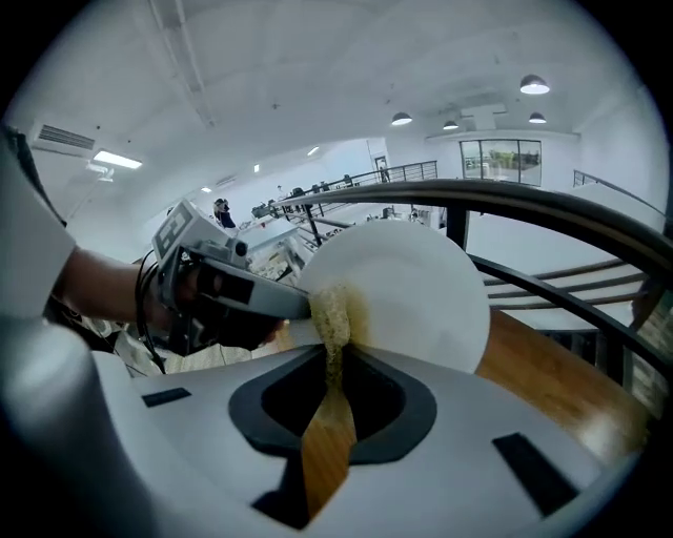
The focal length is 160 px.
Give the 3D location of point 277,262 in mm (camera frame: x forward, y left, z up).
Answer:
(1576, 577, 63)

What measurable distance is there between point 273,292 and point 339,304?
2.08 inches

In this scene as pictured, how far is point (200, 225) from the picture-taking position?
0.12m

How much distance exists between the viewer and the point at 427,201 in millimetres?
432

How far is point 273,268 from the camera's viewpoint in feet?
5.13

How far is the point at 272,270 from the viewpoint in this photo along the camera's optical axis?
156.3cm

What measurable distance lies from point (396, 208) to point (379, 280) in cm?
619.7

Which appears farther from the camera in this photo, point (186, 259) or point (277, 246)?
point (277, 246)

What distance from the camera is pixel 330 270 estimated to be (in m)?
0.13

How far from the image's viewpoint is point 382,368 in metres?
0.07

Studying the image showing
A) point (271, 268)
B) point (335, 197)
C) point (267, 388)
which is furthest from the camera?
point (271, 268)

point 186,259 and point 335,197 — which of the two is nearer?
point 186,259

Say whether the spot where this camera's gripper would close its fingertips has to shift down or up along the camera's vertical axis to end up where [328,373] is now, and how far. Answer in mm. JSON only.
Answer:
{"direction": "down", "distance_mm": 22}

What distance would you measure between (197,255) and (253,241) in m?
1.90

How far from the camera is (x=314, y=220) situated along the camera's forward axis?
5.107 feet

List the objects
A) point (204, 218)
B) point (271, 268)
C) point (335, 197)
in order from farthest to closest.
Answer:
point (271, 268), point (335, 197), point (204, 218)

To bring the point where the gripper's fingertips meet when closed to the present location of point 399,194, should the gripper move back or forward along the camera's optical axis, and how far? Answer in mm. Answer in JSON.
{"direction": "forward", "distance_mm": 405}

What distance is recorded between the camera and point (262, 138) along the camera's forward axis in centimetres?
308.2

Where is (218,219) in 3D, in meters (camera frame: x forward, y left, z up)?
(3.078, 2.628, 1.126)

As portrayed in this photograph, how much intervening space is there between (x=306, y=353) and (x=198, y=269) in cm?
11.9

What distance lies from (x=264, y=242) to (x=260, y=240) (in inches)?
7.06

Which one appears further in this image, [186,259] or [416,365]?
[186,259]

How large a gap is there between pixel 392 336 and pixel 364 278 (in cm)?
5.3

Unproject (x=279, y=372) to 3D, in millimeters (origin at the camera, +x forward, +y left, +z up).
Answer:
(67, 26, -51)

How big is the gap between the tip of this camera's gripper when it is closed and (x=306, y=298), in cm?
3.7

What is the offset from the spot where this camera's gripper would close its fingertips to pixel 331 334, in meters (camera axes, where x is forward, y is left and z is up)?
(-0.003, -0.006, 0.007)

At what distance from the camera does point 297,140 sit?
353.4 cm
